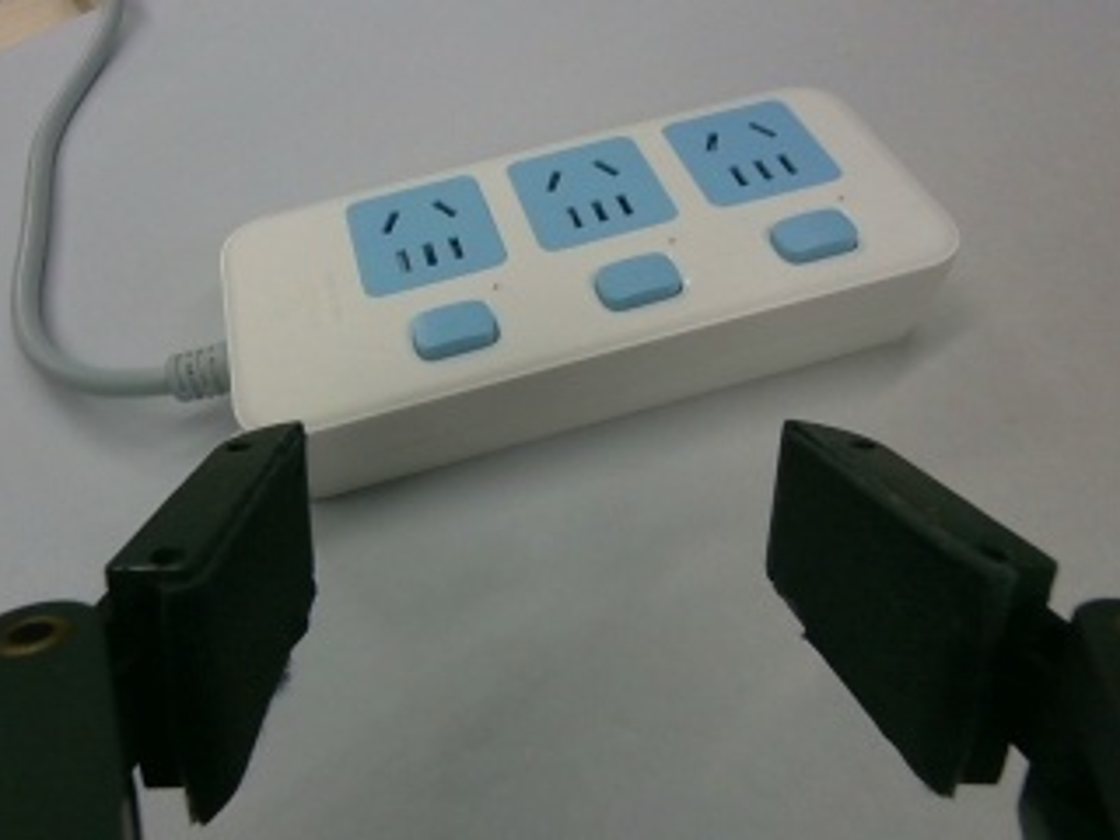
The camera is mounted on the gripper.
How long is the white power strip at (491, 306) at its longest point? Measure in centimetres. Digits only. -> 16.4
